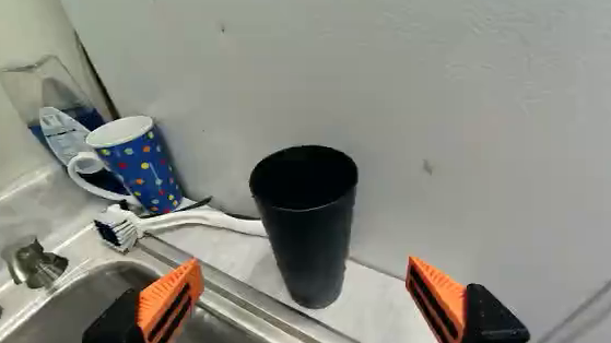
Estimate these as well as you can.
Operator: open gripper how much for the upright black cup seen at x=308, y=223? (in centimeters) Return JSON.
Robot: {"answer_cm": 7.5}
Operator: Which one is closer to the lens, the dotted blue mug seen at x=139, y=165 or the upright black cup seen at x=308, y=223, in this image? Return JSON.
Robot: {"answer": "upright black cup"}
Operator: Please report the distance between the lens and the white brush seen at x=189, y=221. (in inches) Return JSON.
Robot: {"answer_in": 15.6}
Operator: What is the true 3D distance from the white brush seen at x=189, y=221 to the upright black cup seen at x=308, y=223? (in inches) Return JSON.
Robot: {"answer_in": 10.7}
